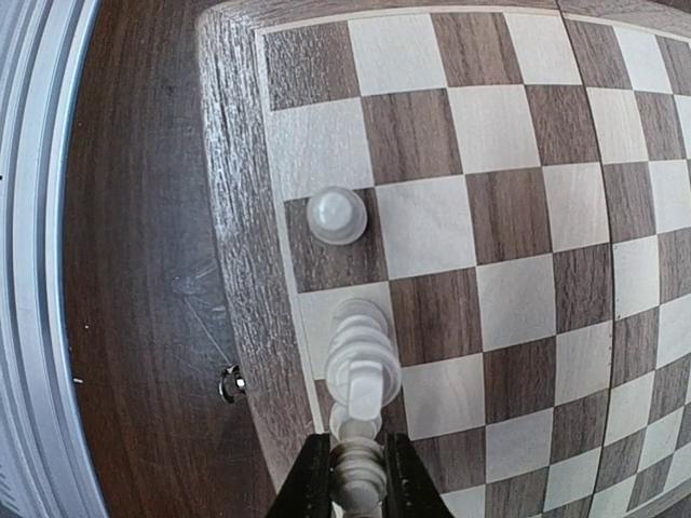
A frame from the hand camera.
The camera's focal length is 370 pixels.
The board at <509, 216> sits 11.5 cm from the camera.
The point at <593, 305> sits 11.8 cm from the camera.
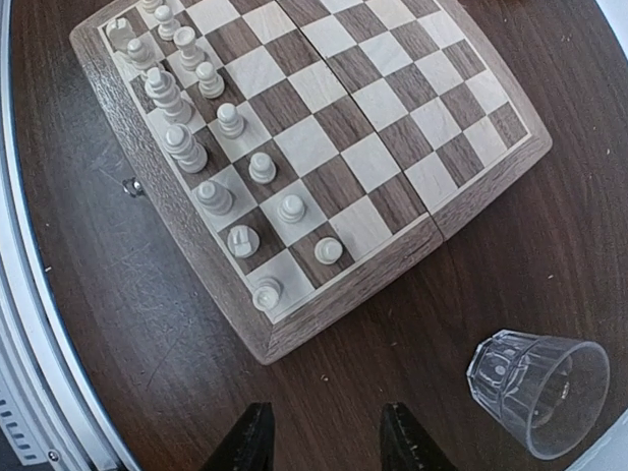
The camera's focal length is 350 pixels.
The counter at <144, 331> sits 21.5 cm from the camera.
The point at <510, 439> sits 25.0 cm from the camera.
